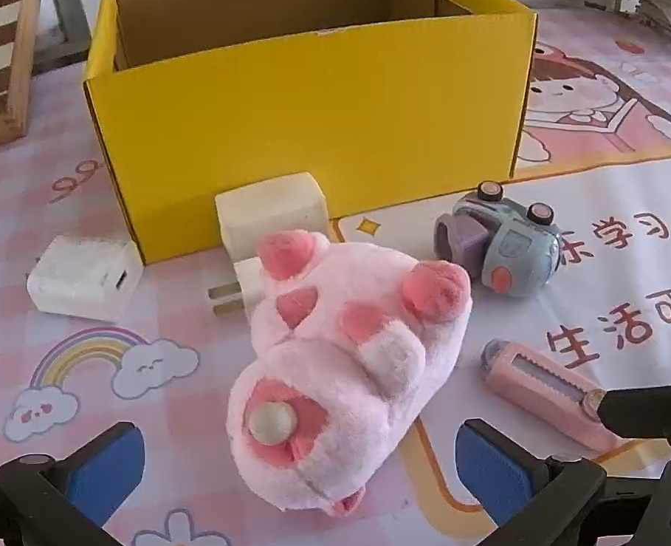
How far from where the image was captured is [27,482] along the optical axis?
0.261 ft

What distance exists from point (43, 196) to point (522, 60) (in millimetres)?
332

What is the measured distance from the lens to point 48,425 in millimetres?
230

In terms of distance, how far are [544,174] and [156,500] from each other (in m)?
0.310

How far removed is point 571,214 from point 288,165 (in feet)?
0.591

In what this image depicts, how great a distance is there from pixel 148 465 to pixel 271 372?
8.5 cm

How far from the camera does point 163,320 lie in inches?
10.79

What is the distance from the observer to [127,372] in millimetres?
252

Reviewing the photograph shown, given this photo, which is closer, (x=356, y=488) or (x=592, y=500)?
(x=592, y=500)

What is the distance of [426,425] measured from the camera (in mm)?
230

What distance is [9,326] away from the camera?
0.273 m

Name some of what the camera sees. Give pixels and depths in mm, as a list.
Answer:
- yellow cardboard box (308, 111): 267 mm
- pink utility knife (544, 391): 221 mm
- cream block (271, 214): 273 mm
- grey-blue toy car (503, 247): 257 mm
- white charger (83, 278): 262 mm
- pink plush toy (345, 369): 178 mm

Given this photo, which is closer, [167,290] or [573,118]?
[167,290]

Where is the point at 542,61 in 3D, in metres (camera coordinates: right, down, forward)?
(0.209, -0.212, 0.497)

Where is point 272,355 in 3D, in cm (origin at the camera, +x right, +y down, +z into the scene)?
(-2.1, 2.8, 18.5)

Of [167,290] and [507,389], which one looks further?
[167,290]

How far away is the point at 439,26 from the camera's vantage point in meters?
0.255

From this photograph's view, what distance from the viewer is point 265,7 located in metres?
0.417
